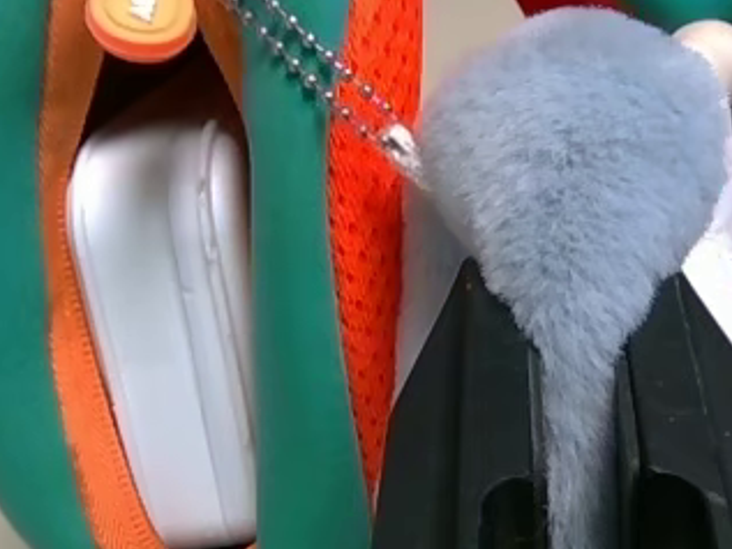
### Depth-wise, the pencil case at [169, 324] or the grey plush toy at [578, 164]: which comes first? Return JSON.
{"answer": "grey plush toy"}

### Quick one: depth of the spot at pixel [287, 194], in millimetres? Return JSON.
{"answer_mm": 147}

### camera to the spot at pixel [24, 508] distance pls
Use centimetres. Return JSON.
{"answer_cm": 17.6}

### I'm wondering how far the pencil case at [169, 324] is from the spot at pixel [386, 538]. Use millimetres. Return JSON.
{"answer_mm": 97}

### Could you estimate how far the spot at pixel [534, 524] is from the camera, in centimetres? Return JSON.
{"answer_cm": 8.0}

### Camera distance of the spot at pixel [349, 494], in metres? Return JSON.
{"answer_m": 0.163}

